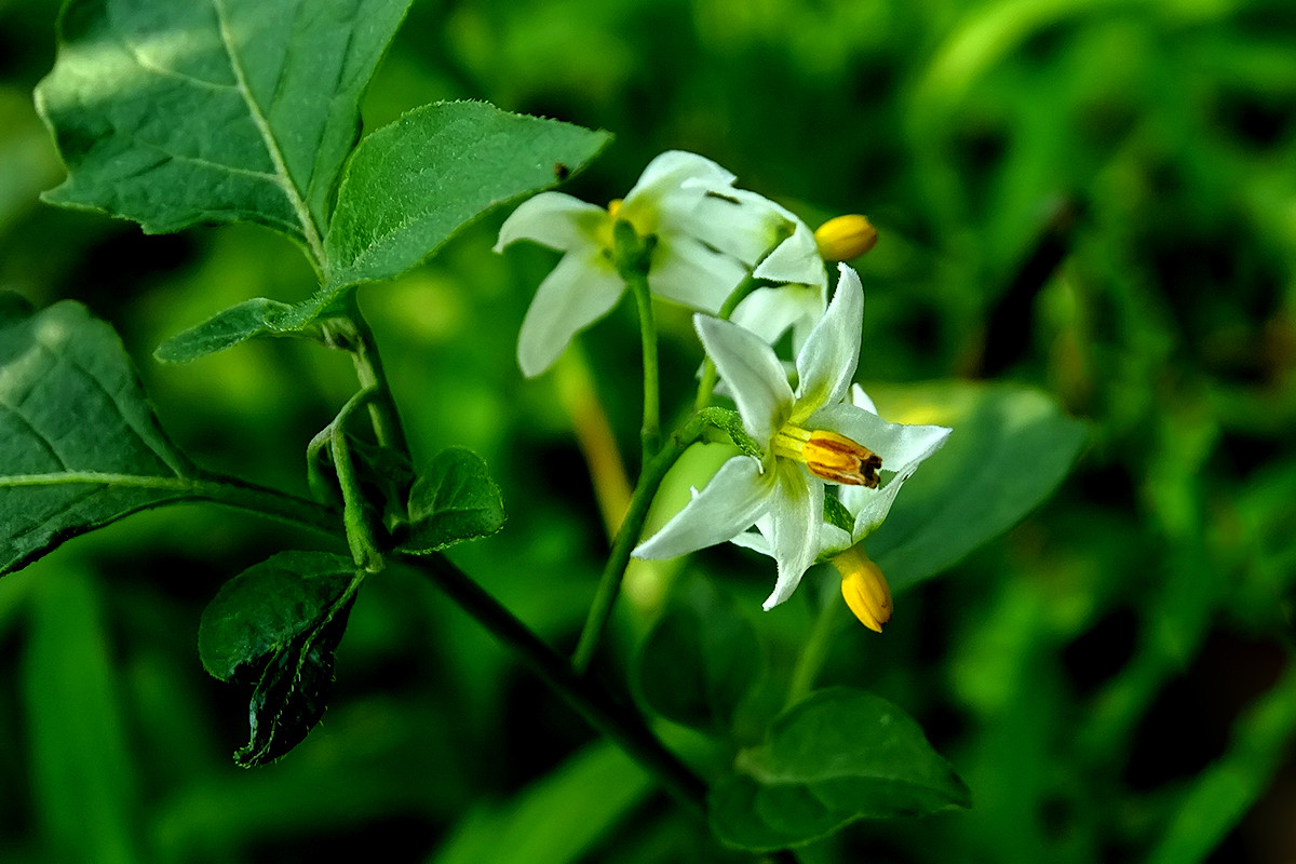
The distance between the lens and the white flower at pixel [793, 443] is 52 millimetres.
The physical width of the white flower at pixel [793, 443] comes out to 10 millimetres.
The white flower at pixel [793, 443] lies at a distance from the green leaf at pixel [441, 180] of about 13 millimetres.
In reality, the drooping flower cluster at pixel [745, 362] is 15 millimetres wide.
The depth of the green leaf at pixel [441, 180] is 48 millimetres.
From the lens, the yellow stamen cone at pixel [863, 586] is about 53 millimetres away.
